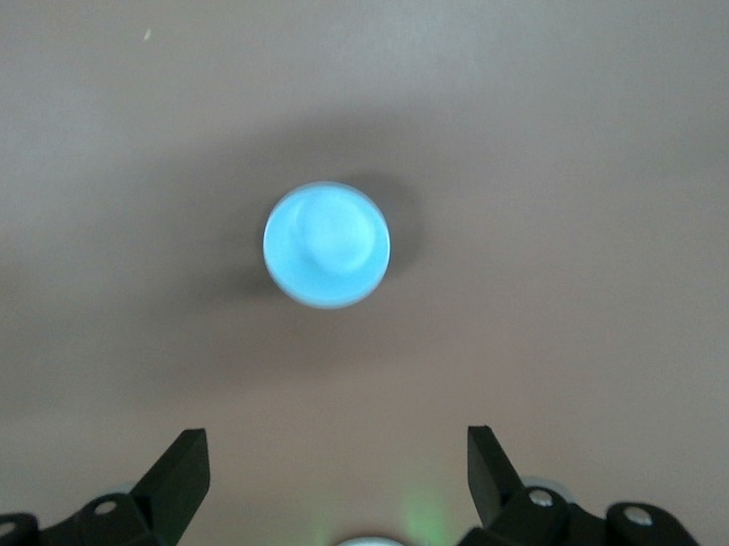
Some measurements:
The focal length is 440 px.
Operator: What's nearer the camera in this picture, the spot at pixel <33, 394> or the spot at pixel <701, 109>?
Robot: The spot at pixel <701, 109>
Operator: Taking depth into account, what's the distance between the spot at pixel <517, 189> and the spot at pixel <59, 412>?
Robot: 61.3 centimeters
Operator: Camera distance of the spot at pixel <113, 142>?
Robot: 42.1 centimeters
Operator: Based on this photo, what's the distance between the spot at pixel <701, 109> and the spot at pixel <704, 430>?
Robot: 40.6 centimeters
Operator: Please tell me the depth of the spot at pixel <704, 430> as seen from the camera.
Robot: 56.1 centimeters
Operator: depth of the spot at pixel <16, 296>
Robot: 49.0 centimeters
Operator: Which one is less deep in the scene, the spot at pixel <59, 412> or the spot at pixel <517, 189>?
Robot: The spot at pixel <517, 189>
